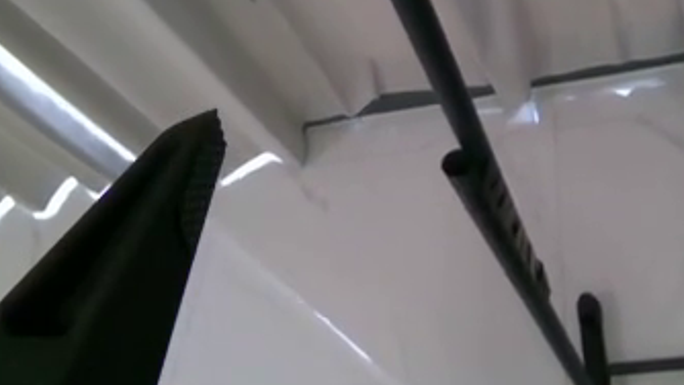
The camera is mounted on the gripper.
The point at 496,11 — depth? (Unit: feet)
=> 4 feet or so.
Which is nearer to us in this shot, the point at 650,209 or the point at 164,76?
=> The point at 650,209, I think.
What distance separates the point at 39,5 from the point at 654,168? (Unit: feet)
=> They're about 4 feet apart.
